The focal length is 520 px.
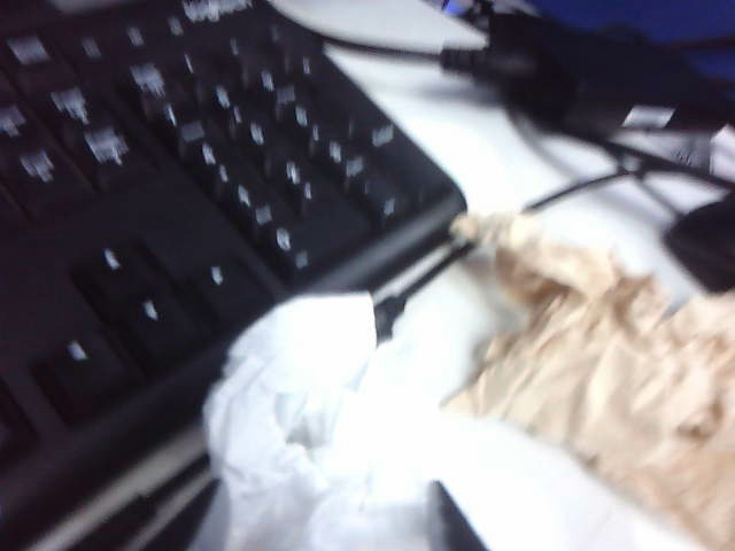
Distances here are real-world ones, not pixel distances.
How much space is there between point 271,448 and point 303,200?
0.09m

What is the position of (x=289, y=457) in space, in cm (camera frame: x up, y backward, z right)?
(-3.8, -11.1, -1.8)

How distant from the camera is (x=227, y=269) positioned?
15.3 centimetres

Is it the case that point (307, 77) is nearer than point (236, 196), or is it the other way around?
point (236, 196)

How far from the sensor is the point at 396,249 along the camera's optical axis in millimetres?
176

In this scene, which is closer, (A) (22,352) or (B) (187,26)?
(A) (22,352)

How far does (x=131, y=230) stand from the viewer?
0.15m

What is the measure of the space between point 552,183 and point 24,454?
20.4 cm

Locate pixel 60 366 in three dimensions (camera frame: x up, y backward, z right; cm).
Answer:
(-2.2, -12.7, -7.7)

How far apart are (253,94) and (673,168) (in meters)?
0.15

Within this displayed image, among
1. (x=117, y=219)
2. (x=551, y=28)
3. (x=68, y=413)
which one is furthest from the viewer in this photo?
(x=551, y=28)

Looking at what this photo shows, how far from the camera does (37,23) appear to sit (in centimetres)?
18.5

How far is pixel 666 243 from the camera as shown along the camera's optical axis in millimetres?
211

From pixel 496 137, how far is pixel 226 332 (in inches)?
6.06

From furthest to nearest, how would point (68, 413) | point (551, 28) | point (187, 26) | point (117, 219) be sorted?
point (551, 28)
point (187, 26)
point (117, 219)
point (68, 413)

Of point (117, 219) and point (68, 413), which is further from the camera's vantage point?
point (117, 219)

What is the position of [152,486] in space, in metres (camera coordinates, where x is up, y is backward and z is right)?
(-0.052, -0.131, -0.056)

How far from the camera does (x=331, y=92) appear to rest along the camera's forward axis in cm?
20.4

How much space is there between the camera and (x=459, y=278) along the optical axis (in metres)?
0.19

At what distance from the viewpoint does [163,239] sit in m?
0.15

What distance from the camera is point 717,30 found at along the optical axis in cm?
37.2

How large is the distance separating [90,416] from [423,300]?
4.11 inches

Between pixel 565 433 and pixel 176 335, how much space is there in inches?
4.23
